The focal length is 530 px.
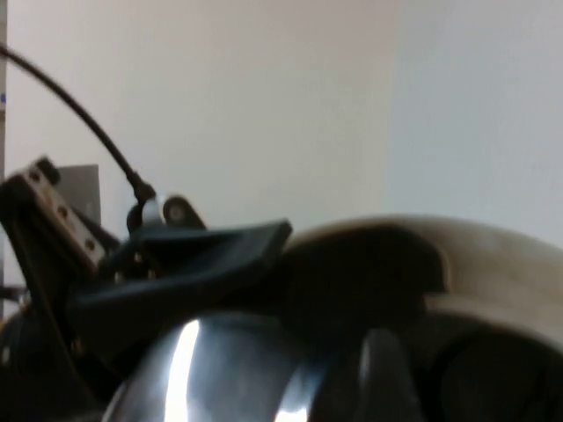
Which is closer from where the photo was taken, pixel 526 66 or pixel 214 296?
pixel 214 296

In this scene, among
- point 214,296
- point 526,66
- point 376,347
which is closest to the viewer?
point 376,347

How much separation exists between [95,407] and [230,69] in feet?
2.470

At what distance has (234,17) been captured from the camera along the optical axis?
0.845 m

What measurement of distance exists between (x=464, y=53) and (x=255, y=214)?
412 millimetres

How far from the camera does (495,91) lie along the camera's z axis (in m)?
0.730

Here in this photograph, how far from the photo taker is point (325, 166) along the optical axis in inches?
36.53

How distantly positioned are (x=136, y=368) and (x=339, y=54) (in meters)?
0.799

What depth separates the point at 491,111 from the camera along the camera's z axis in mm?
744

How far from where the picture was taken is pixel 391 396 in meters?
0.087

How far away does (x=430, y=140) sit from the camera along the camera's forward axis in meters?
0.867

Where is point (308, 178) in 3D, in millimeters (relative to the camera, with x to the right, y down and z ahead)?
(50, -78, 928)

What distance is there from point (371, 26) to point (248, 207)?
35.9cm

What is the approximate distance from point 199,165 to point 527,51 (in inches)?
20.13

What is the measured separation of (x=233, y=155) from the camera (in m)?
0.898

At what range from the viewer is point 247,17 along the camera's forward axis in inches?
33.34

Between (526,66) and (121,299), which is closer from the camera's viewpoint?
(121,299)

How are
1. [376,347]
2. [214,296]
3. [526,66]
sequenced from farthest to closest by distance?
[526,66] > [214,296] > [376,347]

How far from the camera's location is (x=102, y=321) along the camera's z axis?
0.155 metres

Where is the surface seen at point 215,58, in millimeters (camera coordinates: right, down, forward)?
(-103, -263, 856)

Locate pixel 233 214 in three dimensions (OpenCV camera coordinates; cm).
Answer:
(-8.0, -1.3, 92.1)

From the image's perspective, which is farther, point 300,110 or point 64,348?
point 300,110

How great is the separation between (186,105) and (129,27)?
0.469 ft
